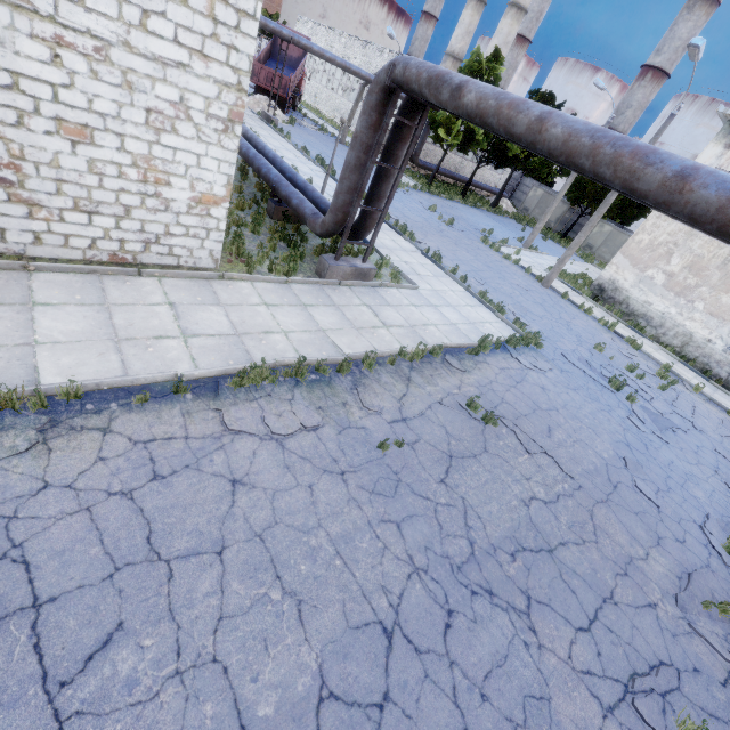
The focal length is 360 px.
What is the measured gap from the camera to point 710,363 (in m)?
18.7

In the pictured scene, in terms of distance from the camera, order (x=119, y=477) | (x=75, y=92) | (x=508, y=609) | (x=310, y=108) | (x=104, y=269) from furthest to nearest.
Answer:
(x=310, y=108) → (x=104, y=269) → (x=75, y=92) → (x=508, y=609) → (x=119, y=477)

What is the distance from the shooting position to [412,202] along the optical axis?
79.9 feet

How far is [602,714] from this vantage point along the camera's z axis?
4.43 metres

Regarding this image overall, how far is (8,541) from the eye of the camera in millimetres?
3559

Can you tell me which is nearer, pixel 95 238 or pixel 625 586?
pixel 625 586

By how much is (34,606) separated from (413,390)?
645 centimetres

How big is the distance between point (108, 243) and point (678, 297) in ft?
81.8

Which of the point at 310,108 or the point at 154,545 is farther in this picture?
the point at 310,108

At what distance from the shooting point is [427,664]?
4.12m

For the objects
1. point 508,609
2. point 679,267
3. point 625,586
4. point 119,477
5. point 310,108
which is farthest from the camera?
point 310,108

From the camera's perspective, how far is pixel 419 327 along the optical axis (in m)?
10.5

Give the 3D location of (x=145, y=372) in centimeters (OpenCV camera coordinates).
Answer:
(-342, 12, 569)

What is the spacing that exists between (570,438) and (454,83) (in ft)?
26.7

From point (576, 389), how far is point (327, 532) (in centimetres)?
982

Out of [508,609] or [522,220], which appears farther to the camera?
[522,220]

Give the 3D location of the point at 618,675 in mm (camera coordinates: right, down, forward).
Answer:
(3395, 4158, 4883)

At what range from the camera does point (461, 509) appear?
19.8 ft

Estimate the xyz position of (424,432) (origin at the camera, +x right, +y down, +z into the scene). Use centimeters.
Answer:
(117, 132, 712)

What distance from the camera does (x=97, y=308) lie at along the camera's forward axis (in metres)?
6.32

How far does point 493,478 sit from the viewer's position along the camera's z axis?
22.6ft

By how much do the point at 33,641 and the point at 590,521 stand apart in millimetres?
8164

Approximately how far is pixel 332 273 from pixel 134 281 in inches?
190
